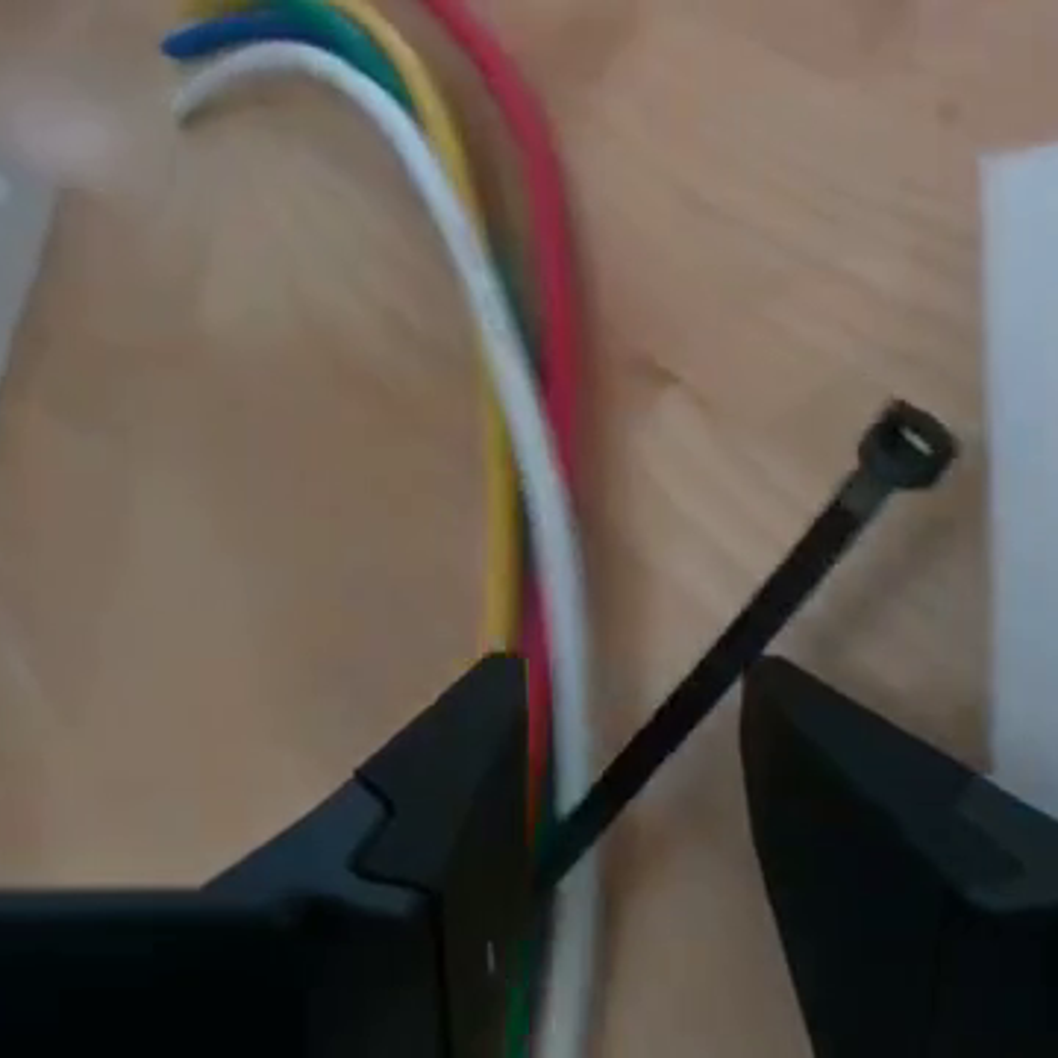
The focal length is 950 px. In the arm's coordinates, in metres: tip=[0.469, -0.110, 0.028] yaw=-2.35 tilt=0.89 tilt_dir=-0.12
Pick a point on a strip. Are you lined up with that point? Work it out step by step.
Strip: at (736, 630)
Where the gripper would land if it went straight down: (662, 699)
Gap right in the image ≈ 0.012 m
Gap up in the image ≈ 0.006 m
Image right, in the arm's axes = (cos(yaw), sin(yaw)) = (cos(-2.35), sin(-2.35)) = (-0.703, -0.711)
Image up, in the arm's axes = (-sin(yaw), cos(yaw)) = (0.711, -0.703)
Move = gap right × image right + gap up × image up = 0.012 × (-0.703, -0.711) + 0.006 × (0.711, -0.703) = (-0.004, -0.013) m
Target = tip + move = (0.469, -0.110) + (-0.004, -0.013) = (0.465, -0.123) m
Length of the move = √((-0.004)² + (-0.013)²) = 0.014 m
Lined up (within 0.02 m)? 0.014 < 0.02, so yes
